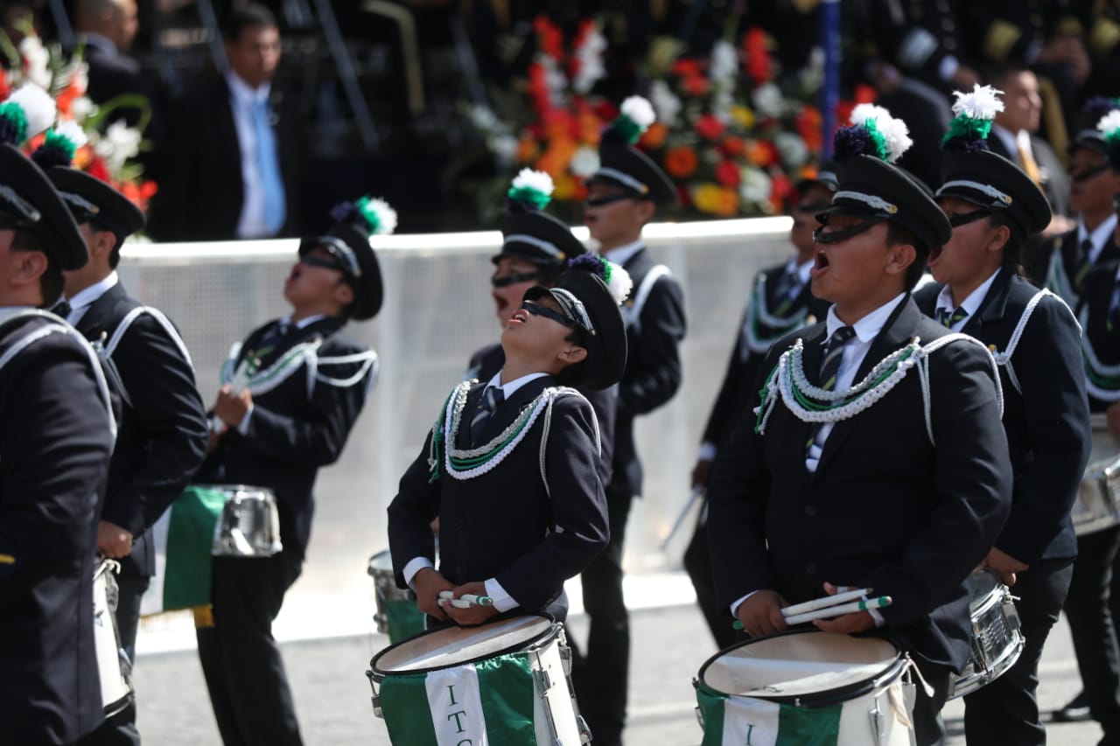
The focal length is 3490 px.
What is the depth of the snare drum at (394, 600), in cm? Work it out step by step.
Edge pixels: (371, 556), (412, 637)
Actual span ≈ 28.1 cm
Span in pixels = √((412 - 371)² + (637 - 556)²) = 91 px
Depth = focal length × actual span / span in pixels = 3490 × 28.1 / 91 = 1077.7 cm
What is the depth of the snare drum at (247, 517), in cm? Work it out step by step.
Edge pixels: (243, 485), (243, 558)
Actual span ≈ 24.1 cm
Span in pixels = 558 - 485 = 73 px
Depth = focal length × actual span / span in pixels = 3490 × 24.1 / 73 = 1152.2 cm
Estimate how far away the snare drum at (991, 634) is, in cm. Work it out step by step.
Edge pixels: (986, 570), (966, 696)
Actual span ≈ 31.9 cm
Span in pixels = √((986 - 966)² + (696 - 570)²) = 128 px
Depth = focal length × actual span / span in pixels = 3490 × 31.9 / 128 = 869.8 cm
